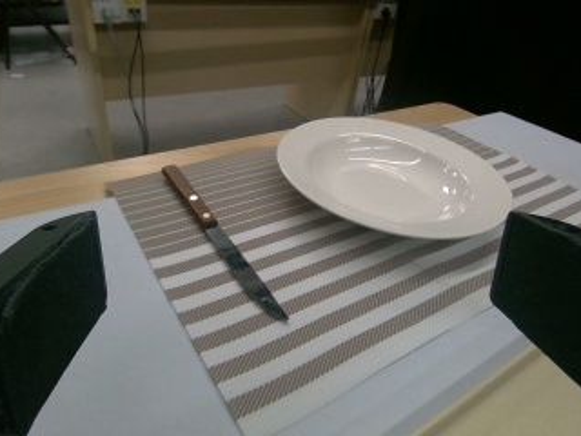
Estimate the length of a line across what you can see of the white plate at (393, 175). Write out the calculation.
Physical size ≈ 20.8 cm
Opposite edges: (278, 149), (511, 207)
Apparent size = √((511 − 278)² + (207 − 149)²) = 240 px
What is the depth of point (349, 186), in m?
0.392
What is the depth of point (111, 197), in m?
0.391
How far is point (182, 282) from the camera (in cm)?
27.9
